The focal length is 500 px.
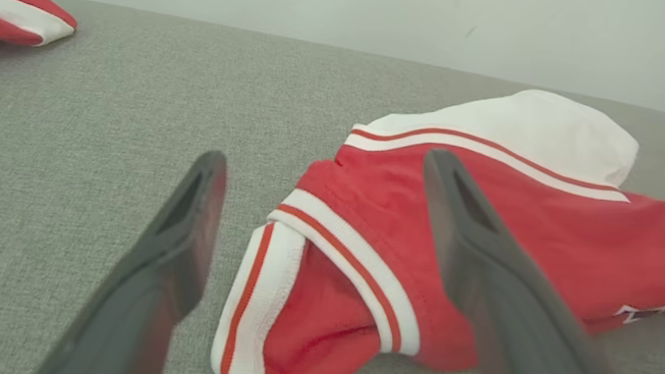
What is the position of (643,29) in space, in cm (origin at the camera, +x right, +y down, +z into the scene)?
(42.8, -21.7, 66.7)

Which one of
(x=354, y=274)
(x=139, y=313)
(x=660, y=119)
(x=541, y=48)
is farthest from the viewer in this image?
(x=541, y=48)

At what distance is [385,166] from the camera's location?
0.798ft

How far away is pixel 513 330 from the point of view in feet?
0.236

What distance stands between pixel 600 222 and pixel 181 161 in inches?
8.58

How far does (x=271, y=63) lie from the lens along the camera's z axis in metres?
0.403

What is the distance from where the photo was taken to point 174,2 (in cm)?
61.8

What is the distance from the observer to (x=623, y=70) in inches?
27.63

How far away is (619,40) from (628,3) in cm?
5.1

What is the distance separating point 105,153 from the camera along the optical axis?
0.881ft

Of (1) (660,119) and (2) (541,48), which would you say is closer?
(1) (660,119)

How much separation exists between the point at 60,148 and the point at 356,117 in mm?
189

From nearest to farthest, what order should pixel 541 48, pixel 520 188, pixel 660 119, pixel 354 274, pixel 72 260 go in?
pixel 354 274, pixel 72 260, pixel 520 188, pixel 660 119, pixel 541 48

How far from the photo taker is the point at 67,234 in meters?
0.224

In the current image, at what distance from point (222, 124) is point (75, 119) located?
0.087 m

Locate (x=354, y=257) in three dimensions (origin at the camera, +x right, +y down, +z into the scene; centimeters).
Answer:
(0.9, 2.7, 19.6)

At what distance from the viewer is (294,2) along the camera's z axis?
0.627 m

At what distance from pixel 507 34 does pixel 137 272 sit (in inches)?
26.93

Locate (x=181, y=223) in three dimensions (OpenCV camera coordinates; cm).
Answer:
(-2.6, 0.6, 8.6)

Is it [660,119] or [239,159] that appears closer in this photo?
[239,159]

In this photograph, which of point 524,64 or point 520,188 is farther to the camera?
point 524,64

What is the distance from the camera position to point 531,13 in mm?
650

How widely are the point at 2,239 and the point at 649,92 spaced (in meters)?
0.813
